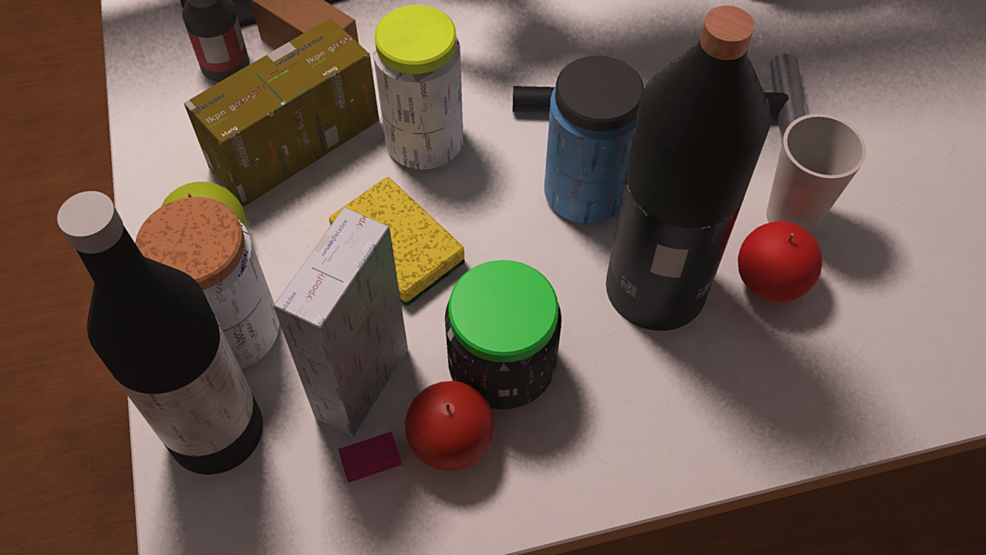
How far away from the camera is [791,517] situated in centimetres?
145.0

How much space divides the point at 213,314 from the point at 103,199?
13.6 centimetres

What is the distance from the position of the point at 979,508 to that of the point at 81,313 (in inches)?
55.52

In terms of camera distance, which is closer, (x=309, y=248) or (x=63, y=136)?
(x=309, y=248)

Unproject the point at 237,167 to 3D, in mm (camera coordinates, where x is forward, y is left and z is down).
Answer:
(871, 222, -96)

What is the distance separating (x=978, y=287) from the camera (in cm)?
87.3

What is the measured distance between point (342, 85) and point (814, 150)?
1.370 feet

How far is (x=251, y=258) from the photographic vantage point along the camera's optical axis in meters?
0.745

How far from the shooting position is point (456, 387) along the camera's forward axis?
758mm

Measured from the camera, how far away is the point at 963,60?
3.314ft

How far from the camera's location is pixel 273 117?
859 millimetres

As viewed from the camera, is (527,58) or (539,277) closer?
(539,277)

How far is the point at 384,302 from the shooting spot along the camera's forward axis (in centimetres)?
73.7

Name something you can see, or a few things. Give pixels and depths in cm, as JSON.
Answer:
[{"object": "jar", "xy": [591, 137], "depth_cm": 79.9}]

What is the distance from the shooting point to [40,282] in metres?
1.652

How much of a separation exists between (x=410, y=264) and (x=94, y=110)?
1.227 meters

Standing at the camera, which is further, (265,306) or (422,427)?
(265,306)

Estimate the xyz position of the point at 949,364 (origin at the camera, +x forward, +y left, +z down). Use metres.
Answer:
(0.834, -0.380, 0.072)
